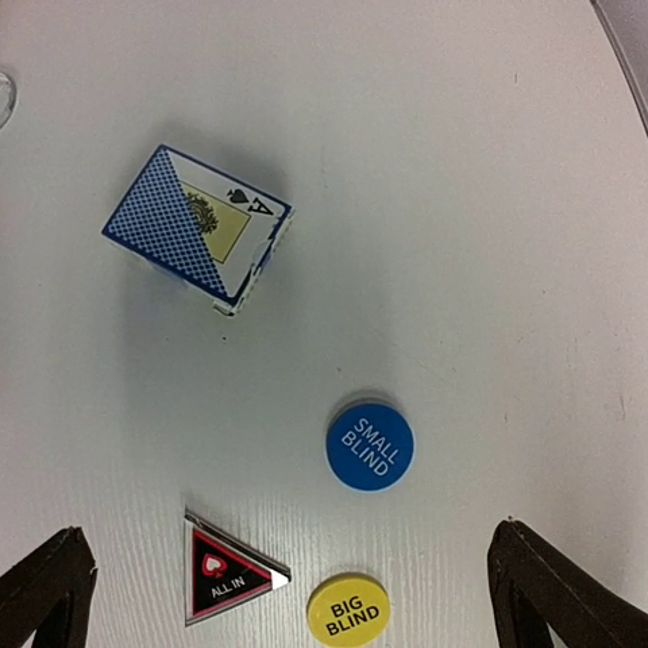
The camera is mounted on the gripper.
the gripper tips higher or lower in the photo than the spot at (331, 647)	higher
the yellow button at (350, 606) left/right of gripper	right
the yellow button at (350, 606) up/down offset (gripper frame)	down 165 mm
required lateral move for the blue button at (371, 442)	right
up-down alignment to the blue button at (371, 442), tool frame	down 83 mm
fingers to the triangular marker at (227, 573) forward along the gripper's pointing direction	88 mm
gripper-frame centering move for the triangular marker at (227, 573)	left 34 mm; down 142 mm
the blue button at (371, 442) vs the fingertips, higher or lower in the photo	higher
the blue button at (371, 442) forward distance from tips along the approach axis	136 mm
